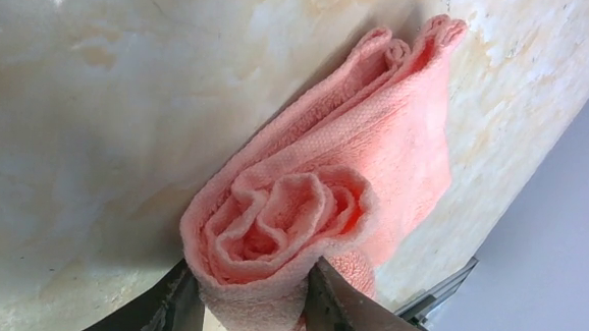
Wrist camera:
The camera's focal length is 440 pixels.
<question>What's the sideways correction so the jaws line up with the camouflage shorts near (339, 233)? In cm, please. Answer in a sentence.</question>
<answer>The camera can't see the camouflage shorts from here.</answer>
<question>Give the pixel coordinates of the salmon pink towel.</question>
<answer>(304, 206)</answer>
